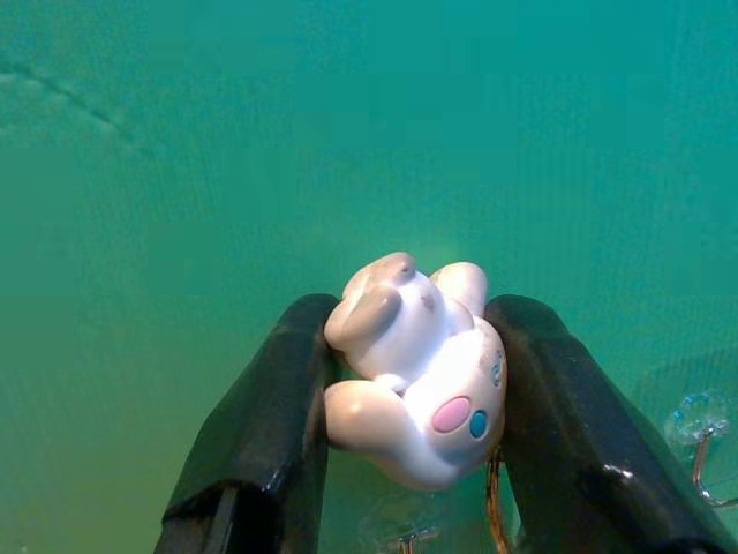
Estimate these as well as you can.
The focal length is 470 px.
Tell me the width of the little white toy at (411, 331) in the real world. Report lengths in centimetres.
around 2.5cm

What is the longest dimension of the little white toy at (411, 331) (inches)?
around 1.4in

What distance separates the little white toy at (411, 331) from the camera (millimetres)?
around 76mm

